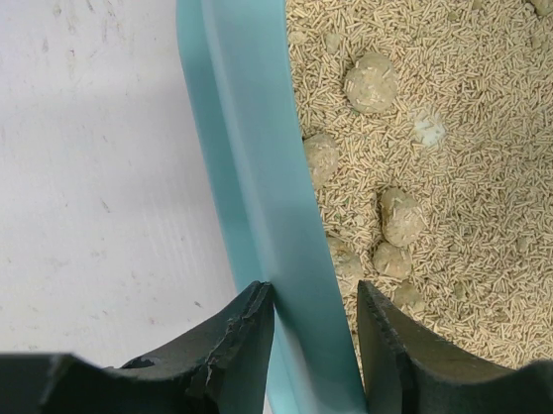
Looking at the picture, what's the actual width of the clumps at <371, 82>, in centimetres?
It's about 3.1 centimetres across.
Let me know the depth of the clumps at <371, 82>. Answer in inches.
9.1 inches.
